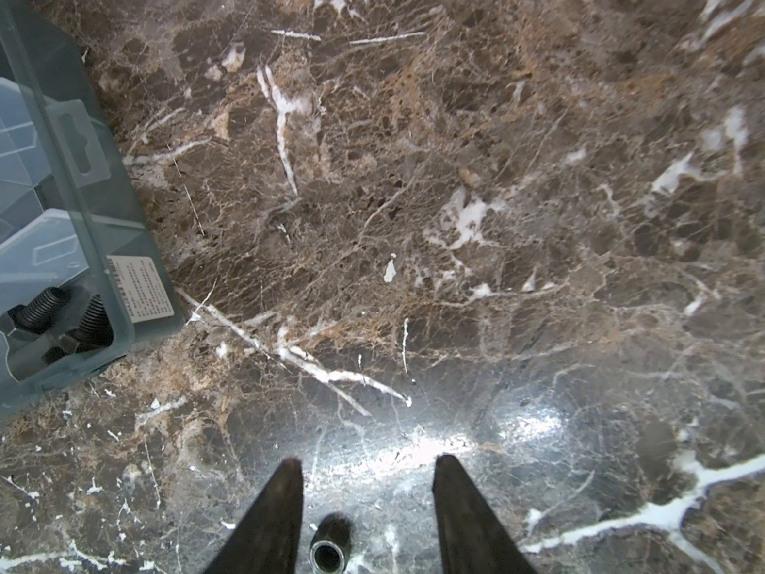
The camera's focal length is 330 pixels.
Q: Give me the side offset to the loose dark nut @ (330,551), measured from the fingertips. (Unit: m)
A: Left: 0.022 meters
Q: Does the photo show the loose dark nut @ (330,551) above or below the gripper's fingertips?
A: Below
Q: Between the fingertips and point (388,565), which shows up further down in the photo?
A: Point (388,565)
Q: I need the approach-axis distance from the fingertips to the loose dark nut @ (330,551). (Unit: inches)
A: 1.6 inches
